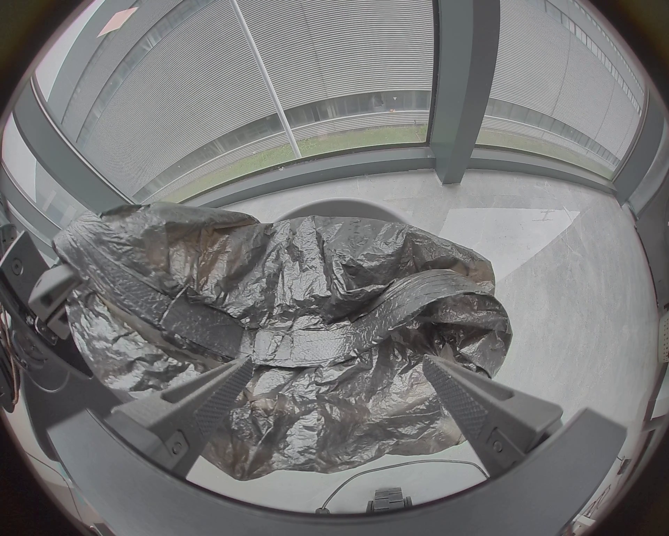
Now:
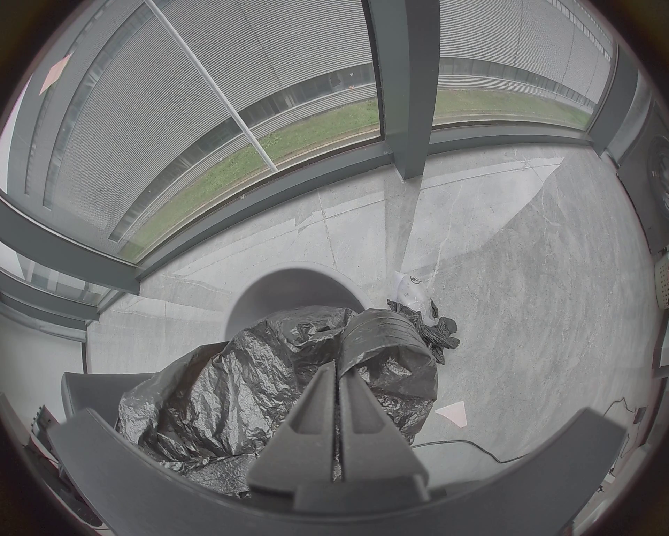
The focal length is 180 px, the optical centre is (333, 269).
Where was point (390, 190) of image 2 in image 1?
[428, 190]
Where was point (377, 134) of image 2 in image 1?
[423, 140]
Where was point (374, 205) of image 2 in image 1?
[411, 199]
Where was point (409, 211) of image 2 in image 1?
[444, 212]
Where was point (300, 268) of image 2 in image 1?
[355, 199]
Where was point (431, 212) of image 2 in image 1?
[465, 217]
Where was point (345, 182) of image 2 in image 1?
[386, 176]
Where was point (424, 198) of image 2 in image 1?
[459, 203]
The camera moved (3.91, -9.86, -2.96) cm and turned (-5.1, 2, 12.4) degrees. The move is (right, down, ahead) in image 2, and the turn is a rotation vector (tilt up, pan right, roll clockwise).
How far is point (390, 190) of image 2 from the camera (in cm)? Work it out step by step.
In image 1: (428, 190)
Lens distortion: too large to triangulate
Depth ≈ 48.3 cm
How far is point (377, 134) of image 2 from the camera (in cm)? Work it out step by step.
In image 1: (423, 140)
Lens distortion: too large to triangulate
Depth ≈ 46.5 cm
